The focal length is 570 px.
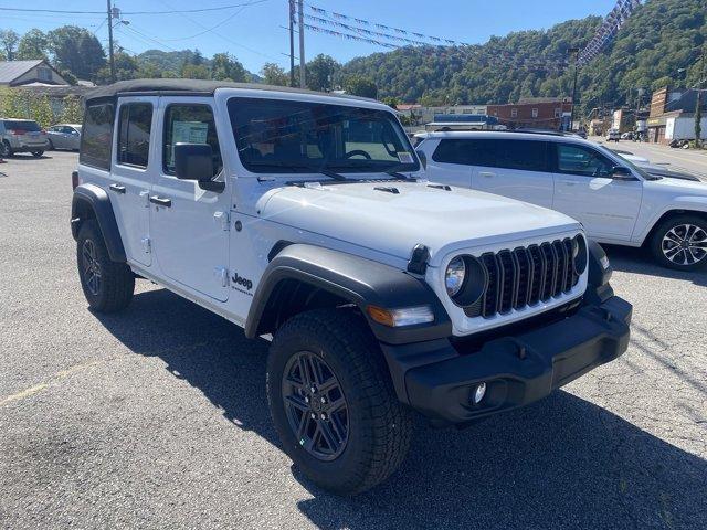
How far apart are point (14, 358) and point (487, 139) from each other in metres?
6.71

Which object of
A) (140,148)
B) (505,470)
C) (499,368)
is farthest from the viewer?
(140,148)

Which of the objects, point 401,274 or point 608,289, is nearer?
point 401,274

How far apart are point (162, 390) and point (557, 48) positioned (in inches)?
1899

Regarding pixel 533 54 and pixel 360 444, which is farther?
pixel 533 54

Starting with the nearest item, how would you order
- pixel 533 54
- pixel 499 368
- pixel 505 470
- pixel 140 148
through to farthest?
pixel 499 368 → pixel 505 470 → pixel 140 148 → pixel 533 54

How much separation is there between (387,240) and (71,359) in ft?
9.73

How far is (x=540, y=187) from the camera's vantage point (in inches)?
317

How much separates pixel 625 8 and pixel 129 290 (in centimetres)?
2825

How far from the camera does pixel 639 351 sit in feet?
15.5

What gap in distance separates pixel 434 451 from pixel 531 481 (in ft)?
1.80

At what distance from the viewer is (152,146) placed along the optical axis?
416 centimetres

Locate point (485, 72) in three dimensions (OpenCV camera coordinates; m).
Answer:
(9.37, -13.68, 40.25)

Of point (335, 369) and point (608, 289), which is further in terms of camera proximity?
point (608, 289)

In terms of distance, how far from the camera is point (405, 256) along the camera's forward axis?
101 inches

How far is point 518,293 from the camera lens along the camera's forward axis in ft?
9.21

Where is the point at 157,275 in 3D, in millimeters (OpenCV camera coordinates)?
(-1492, 80, 4316)

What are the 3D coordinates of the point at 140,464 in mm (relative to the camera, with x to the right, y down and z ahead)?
(-1136, 1065, 3029)

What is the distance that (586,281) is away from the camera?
3309 millimetres

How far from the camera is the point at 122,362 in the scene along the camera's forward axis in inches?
168

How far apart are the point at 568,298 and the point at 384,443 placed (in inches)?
53.3

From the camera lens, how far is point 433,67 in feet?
120

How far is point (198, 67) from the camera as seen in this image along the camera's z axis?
2901 inches
